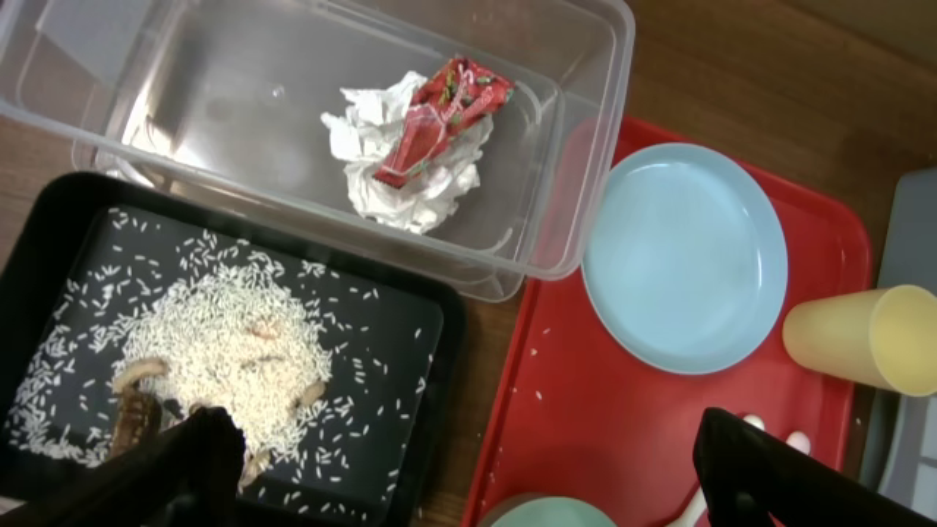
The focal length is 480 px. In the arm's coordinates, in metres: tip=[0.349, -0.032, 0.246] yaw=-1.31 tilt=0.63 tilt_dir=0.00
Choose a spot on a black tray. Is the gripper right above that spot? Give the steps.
Black tray: pixel (396, 302)
Where the gripper would land: (401, 362)
Gap right in the image ~ -0.005 m
Gap up in the image ~ 0.044 m
Image right, in the arm's axes = (cos(yaw), sin(yaw)) = (cos(-1.31), sin(-1.31)) = (0.258, -0.966)
Image up, in the arm's axes = (-sin(yaw), cos(yaw)) = (0.966, 0.258)
Move = gap right * image right + gap up * image up = -0.005 * (0.258, -0.966) + 0.044 * (0.966, 0.258) = (0.041, 0.016) m
Target = tip + move = (0.349, -0.032) + (0.041, 0.016) = (0.390, -0.016) m
Length of the move = sqrt(0.041**2 + 0.016**2) = 0.044 m
Lined up (within 0.02 m)? 0.044 >= 0.02, so no
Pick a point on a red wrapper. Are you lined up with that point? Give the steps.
Red wrapper: pixel (466, 92)
Where the gripper would land: (401, 362)
Gap right in the image ~ 0.038 m
Gap up in the image ~ 0.195 m
Image right, in the arm's axes = (cos(yaw), sin(yaw)) = (cos(-1.31), sin(-1.31)) = (0.258, -0.966)
Image up, in the arm's axes = (-sin(yaw), cos(yaw)) = (0.966, 0.258)
Move = gap right * image right + gap up * image up = 0.038 * (0.258, -0.966) + 0.195 * (0.966, 0.258) = (0.198, 0.014) m
Target = tip + move = (0.349, -0.032) + (0.198, 0.014) = (0.547, -0.018) m
Length of the move = sqrt(0.198**2 + 0.014**2) = 0.198 m
Lined up (within 0.02 m)? 0.198 >= 0.02, so no
